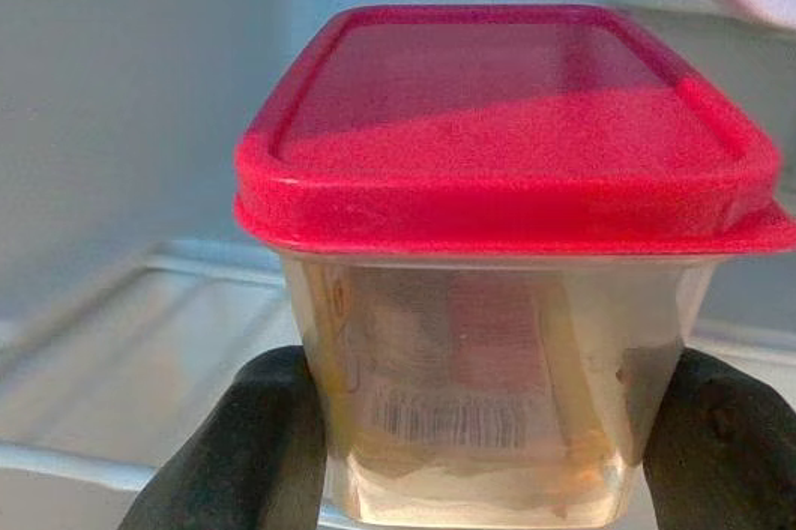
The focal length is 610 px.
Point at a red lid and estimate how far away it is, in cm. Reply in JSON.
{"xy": [503, 246], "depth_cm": 6.3}
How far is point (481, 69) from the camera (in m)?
0.10
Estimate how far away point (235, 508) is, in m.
0.06
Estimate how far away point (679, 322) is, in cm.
7.3
